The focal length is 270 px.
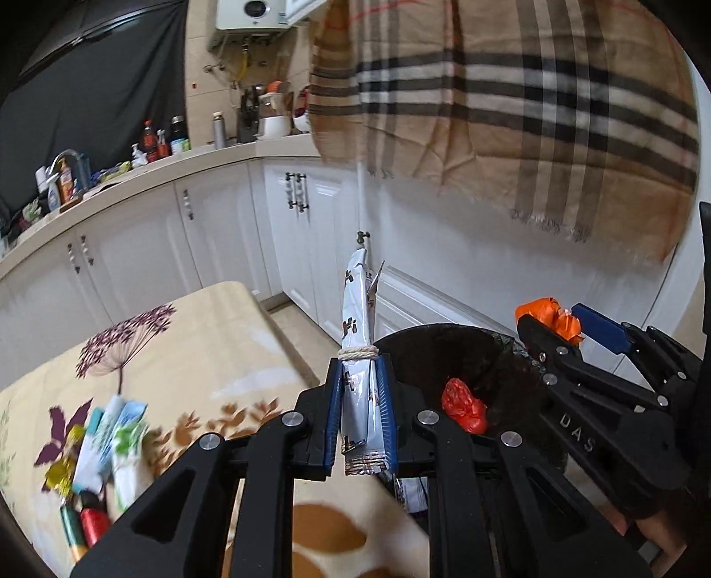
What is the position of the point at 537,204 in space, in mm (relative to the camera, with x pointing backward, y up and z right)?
(-251, 108, 204)

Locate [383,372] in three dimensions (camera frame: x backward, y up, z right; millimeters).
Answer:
(-108, -30, 10)

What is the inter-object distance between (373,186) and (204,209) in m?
0.69

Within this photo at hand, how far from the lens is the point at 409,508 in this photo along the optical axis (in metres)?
0.25

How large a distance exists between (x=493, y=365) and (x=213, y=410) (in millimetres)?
344

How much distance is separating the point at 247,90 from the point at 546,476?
5.028ft

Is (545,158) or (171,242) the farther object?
(171,242)

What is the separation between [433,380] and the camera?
1.218 ft

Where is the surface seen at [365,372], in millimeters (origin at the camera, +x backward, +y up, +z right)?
(-116, -32, 3)

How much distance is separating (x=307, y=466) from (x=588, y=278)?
381mm

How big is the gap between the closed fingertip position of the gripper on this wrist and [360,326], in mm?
21

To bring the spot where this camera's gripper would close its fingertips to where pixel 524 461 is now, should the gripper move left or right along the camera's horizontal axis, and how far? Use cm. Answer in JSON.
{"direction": "right", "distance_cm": 4.6}

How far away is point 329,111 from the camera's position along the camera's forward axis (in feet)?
1.35

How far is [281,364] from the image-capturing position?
0.22m

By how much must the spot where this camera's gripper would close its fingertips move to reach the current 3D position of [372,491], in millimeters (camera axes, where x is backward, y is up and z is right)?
(-1, -80, 8)

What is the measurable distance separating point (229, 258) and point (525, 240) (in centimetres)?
103.1

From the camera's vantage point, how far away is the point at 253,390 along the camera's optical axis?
194 mm

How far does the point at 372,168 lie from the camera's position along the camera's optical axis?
16.81 inches

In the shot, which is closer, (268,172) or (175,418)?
(175,418)

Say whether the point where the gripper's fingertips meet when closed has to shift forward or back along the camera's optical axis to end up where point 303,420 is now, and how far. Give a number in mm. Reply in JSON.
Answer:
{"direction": "back", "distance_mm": 53}

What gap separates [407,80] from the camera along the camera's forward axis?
0.967 ft

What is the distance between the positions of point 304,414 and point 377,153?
0.42 meters

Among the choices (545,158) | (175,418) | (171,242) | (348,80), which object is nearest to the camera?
(175,418)

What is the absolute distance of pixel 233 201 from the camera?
3.007ft

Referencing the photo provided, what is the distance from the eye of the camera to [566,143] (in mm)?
189

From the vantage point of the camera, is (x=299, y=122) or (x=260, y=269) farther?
(x=260, y=269)

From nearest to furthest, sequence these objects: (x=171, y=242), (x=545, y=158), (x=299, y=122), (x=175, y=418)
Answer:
1. (x=175, y=418)
2. (x=545, y=158)
3. (x=171, y=242)
4. (x=299, y=122)
